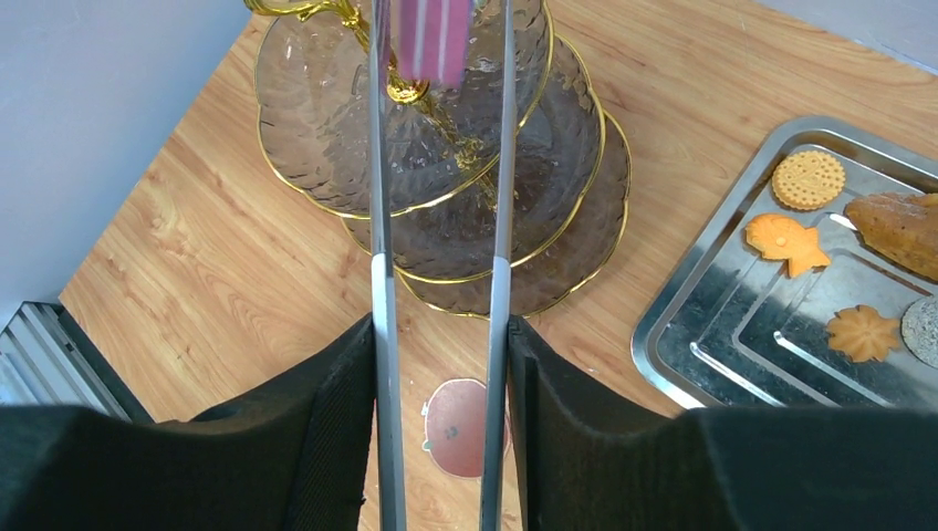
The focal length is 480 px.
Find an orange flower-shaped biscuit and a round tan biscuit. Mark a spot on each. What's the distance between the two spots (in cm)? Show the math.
Orange flower-shaped biscuit: pixel (864, 333), depth ≈ 34.7 cm
Round tan biscuit: pixel (808, 180), depth ≈ 37.6 cm
Offset across the image ≈ 11.9 cm
Depth offset = 37.6 - 34.7 = 2.9 cm
Straight-line distance = √(offset across the image² + depth offset²) = √(11.9² + 2.9²) = 12.2 cm
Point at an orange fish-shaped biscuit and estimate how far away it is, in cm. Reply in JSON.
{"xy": [787, 242], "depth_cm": 36.9}
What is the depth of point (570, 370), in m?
0.098
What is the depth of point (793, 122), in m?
0.387
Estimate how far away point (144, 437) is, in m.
0.039
